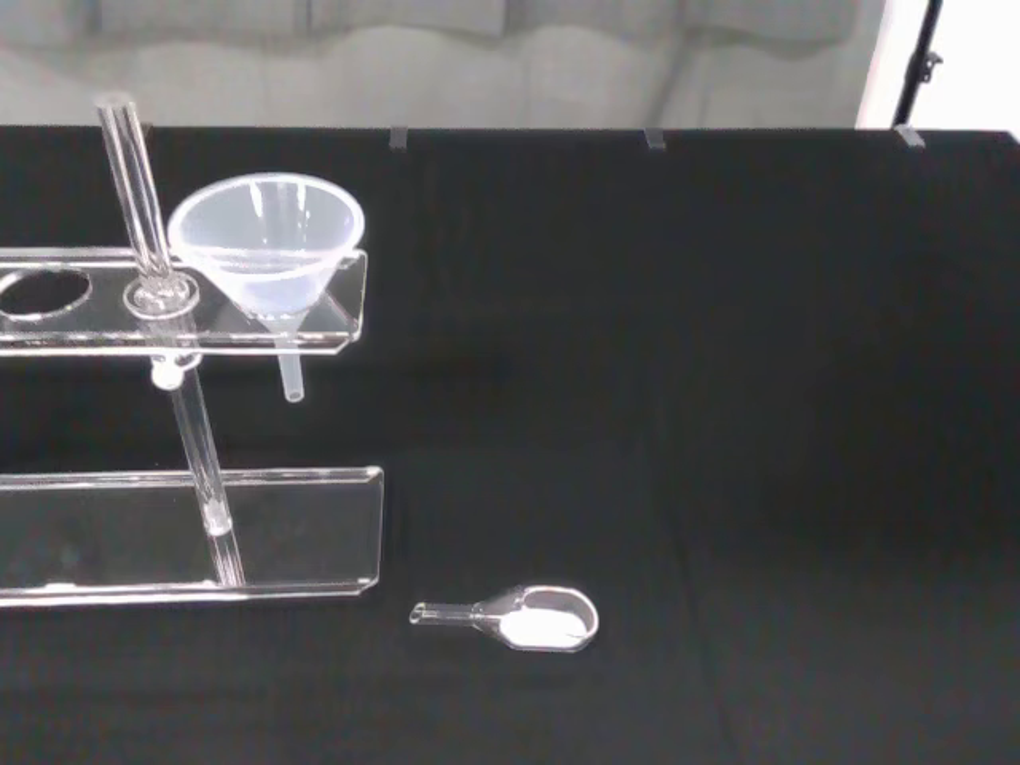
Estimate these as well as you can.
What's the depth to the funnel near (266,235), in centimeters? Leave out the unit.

49.5

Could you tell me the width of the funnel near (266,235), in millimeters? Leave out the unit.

78

